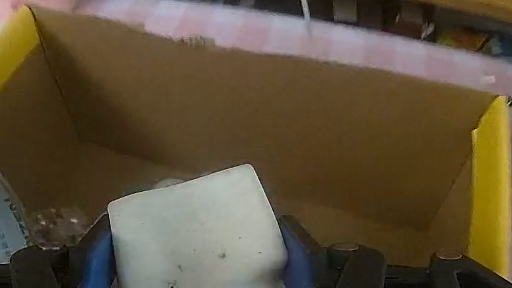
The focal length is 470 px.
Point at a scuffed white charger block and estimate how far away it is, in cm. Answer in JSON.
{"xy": [198, 247], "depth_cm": 12.6}
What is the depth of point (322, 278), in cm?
9.6
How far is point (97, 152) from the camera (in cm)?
31.9
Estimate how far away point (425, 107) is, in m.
0.185
